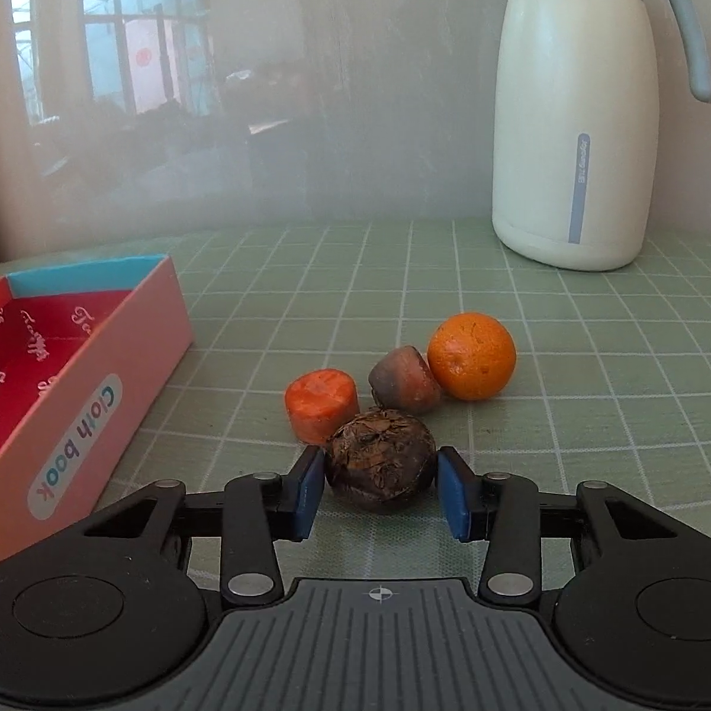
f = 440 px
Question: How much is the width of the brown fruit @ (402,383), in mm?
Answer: Approximately 26 millimeters.

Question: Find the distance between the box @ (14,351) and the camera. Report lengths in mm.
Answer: Approximately 253 millimeters.

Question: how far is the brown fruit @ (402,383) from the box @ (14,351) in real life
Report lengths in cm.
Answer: Approximately 29.9 centimeters.

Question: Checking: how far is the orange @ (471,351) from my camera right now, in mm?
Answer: Approximately 183 millimeters.

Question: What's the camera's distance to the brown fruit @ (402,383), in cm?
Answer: Approximately 18.1 centimeters.

